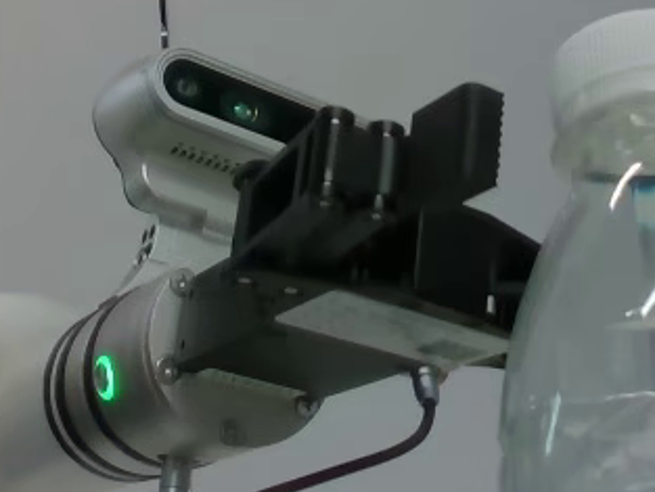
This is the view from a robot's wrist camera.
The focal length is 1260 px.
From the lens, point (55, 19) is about 0.755 metres away.
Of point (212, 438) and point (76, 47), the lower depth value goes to point (212, 438).
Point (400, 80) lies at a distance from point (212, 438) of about 0.466 metres.
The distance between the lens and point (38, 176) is 0.765 metres.
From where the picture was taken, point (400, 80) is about 0.796 metres away.
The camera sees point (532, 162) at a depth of 0.817 metres.
